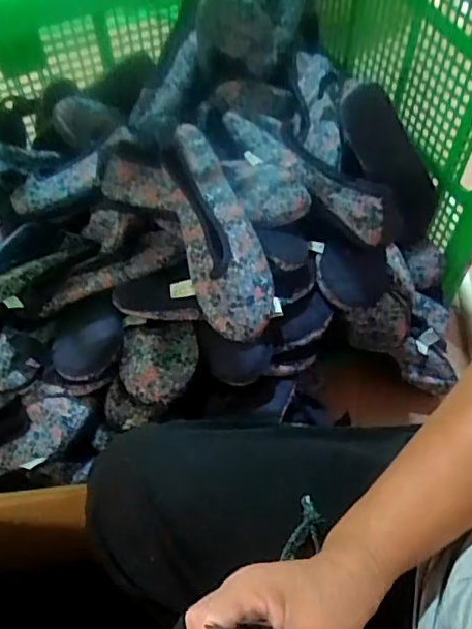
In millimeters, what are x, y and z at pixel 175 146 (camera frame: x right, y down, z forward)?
(-74, -200, 732)

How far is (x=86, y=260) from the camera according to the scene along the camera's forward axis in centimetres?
85.5

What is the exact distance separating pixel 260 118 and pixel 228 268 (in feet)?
0.904

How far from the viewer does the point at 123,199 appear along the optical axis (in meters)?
0.813

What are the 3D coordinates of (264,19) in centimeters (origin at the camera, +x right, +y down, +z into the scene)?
(3.8, -38.2, 81.5)

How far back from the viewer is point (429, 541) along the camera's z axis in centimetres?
36.1

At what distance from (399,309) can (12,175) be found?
2.023 feet

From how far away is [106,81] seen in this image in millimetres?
1058

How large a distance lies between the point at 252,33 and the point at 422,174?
30.3 centimetres

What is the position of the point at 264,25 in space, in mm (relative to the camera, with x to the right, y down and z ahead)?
(38, -377, 820)

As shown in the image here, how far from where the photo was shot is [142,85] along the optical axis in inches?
41.20

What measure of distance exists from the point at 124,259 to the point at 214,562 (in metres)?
0.487

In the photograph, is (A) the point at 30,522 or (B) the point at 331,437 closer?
(B) the point at 331,437

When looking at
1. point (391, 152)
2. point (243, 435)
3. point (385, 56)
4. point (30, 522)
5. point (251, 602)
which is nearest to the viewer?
point (251, 602)

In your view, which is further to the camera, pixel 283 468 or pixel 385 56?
pixel 385 56

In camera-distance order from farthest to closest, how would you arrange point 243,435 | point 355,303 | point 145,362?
point 355,303 > point 145,362 > point 243,435

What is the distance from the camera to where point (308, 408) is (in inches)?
32.90

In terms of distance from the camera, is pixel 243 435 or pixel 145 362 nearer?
pixel 243 435

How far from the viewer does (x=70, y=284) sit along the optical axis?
0.822m

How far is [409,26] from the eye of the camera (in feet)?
2.930

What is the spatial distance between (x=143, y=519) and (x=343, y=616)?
0.190 metres

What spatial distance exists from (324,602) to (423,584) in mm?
123

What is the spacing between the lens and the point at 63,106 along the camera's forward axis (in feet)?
3.150
